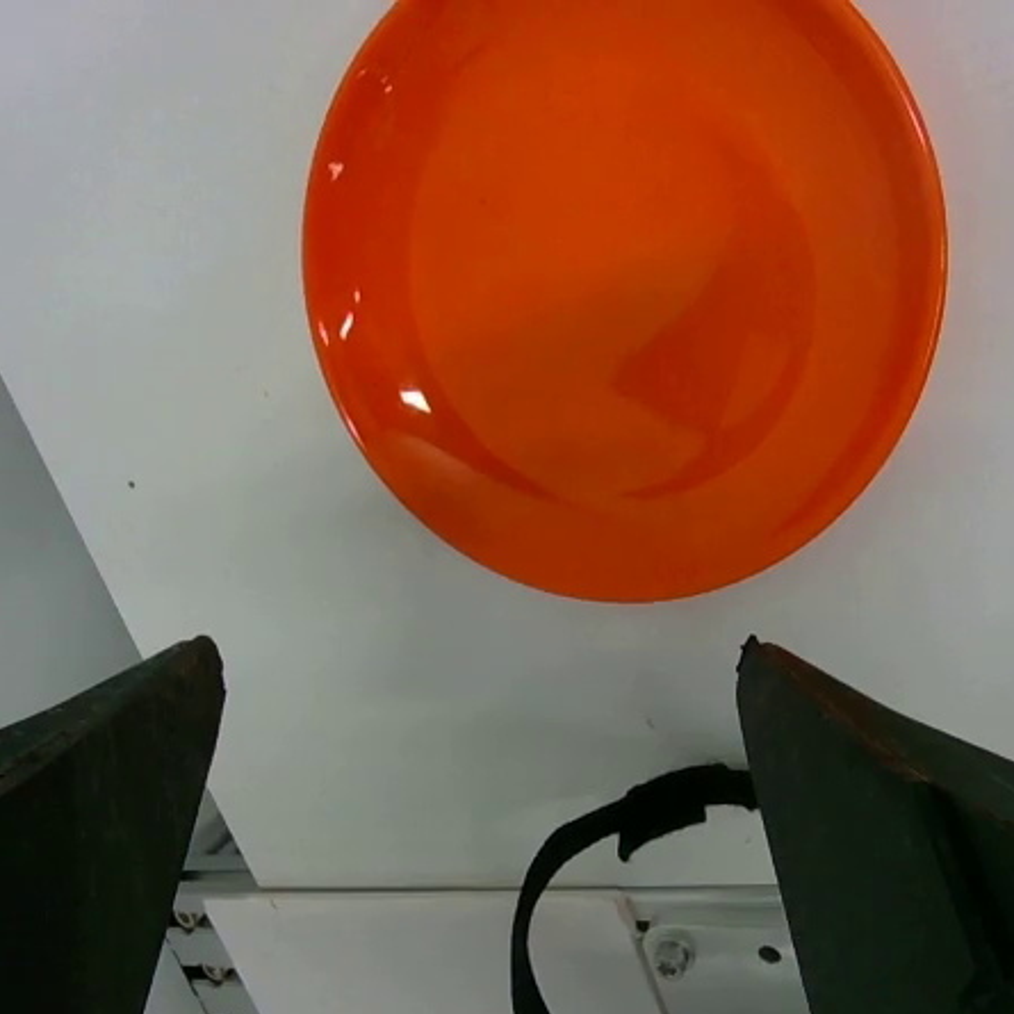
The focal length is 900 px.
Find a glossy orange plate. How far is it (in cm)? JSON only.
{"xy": [623, 283], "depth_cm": 20.9}
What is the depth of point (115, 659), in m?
0.415
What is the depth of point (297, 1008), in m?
0.379
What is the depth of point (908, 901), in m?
0.086
